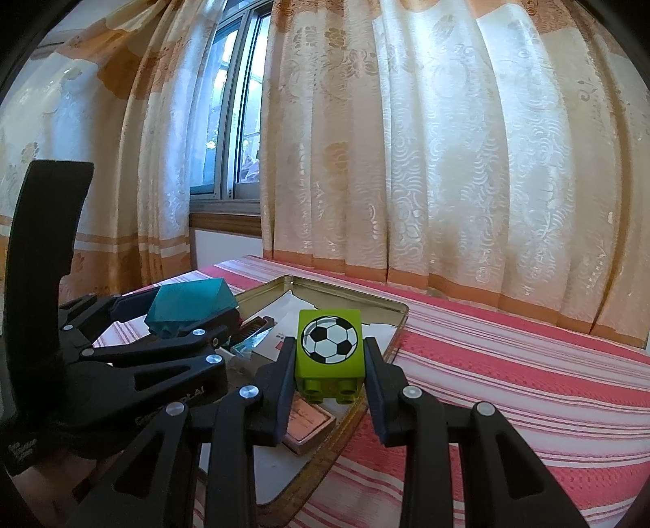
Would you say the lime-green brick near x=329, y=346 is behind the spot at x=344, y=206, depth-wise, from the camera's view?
no

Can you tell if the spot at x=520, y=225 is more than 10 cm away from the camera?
yes

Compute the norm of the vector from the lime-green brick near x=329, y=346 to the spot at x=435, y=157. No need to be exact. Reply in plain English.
The distance separating the lime-green brick near x=329, y=346 and the spot at x=435, y=157 is roughly 46 cm.

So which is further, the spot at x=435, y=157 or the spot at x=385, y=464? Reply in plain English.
Comparing how far the spot at x=435, y=157 and the spot at x=385, y=464 are from the camera, the farther is the spot at x=435, y=157.

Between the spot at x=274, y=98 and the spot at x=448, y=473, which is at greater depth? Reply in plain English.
Depth comparison of the spot at x=274, y=98 and the spot at x=448, y=473: the farther is the spot at x=274, y=98.

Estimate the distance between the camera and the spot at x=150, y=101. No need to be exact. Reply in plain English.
In camera coordinates, the spot at x=150, y=101 has a depth of 66 cm.

